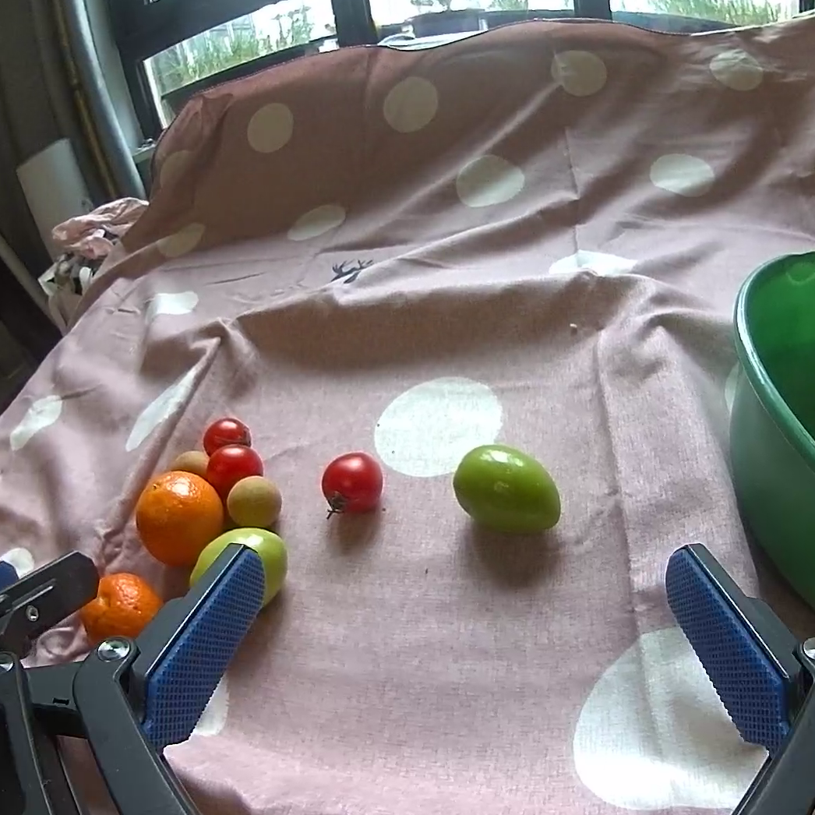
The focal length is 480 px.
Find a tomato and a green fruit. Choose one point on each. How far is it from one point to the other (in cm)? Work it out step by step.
Tomato: at (354, 482), depth ≈ 20.5 cm
Green fruit: at (506, 488), depth ≈ 18.4 cm
Offset across the image ≈ 6.5 cm
Depth offset = 20.5 - 18.4 = 2.1 cm
Distance = sqrt(offset across the image^2 + depth offset^2) = sqrt(6.5^2 + 2.1^2) = 6.8 cm
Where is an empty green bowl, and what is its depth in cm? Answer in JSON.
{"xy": [767, 451], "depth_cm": 13.4}
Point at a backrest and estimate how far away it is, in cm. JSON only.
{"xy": [548, 108], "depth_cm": 44.8}
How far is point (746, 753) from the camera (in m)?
0.093
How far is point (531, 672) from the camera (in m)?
0.153
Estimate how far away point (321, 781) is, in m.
0.118
